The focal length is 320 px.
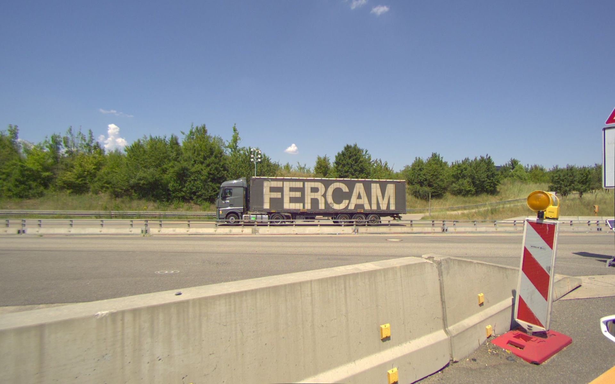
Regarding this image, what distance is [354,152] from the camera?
169ft

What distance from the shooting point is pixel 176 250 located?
9.29 m

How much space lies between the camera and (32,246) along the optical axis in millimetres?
10114

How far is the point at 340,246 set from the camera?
10.9 metres

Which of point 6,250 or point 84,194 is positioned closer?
point 6,250

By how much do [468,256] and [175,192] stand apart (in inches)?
1431

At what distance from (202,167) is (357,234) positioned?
28269mm

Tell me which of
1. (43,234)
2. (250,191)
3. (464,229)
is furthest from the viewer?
(250,191)

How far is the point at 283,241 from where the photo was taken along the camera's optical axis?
1293 cm

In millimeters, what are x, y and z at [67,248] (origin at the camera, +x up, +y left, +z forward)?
(-1594, 7399, 9618)

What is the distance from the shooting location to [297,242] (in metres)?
12.4

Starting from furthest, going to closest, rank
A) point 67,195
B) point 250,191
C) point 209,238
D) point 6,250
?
1. point 67,195
2. point 250,191
3. point 209,238
4. point 6,250

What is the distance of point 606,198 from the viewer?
47385mm

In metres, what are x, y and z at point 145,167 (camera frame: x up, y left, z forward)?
(3.11, 19.89, 38.08)

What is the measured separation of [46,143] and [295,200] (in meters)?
35.7

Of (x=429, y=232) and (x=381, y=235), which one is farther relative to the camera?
(x=429, y=232)

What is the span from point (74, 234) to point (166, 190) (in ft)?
78.1

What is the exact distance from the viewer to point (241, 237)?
14.7 metres

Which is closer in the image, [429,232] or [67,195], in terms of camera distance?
[429,232]

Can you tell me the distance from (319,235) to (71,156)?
40.7 metres

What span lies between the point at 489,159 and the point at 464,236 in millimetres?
58874

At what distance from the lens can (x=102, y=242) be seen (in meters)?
11.8

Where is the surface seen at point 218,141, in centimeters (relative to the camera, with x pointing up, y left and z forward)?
(748, 1340, 4646)
